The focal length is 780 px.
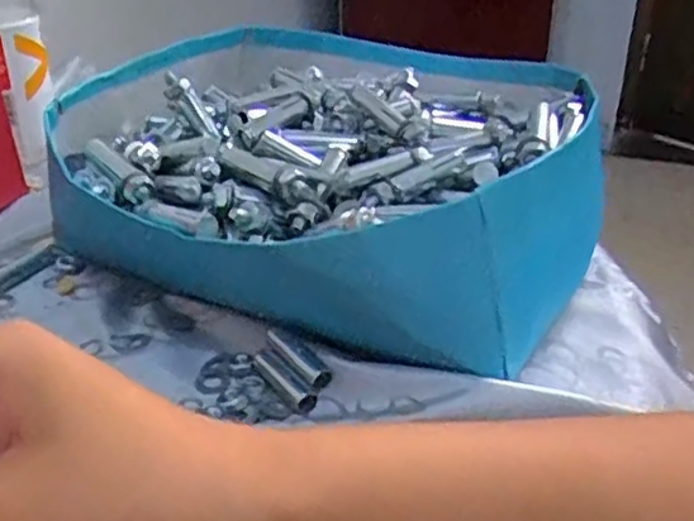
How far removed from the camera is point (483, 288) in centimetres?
32.7

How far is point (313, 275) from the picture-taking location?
0.321m

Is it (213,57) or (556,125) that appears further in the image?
(213,57)

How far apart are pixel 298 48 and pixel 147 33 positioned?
4.100 feet

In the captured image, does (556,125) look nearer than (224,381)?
No

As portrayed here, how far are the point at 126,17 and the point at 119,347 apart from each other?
1.439 meters

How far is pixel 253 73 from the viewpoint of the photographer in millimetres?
552

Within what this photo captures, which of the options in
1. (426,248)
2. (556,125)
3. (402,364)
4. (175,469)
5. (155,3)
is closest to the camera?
(175,469)

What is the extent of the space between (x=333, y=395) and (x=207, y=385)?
6.1 cm

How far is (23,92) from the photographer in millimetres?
541

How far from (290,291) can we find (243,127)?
9.6 centimetres

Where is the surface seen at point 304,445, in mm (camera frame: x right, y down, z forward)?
(-12, 51, 214)

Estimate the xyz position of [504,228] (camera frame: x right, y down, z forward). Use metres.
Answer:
(0.065, -0.013, 0.324)

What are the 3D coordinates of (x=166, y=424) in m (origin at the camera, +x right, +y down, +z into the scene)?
(-0.047, 0.043, 0.201)

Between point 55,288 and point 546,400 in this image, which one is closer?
point 546,400

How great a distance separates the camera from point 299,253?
1.022ft

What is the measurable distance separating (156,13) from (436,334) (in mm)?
1487

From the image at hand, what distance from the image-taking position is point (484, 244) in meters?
0.322

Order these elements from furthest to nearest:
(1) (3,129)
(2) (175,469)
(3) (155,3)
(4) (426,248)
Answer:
(3) (155,3)
(1) (3,129)
(4) (426,248)
(2) (175,469)

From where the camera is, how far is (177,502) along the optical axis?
18.8cm

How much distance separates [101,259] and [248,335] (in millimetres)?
113

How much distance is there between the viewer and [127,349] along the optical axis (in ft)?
1.246

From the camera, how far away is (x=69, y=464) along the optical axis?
18.2cm
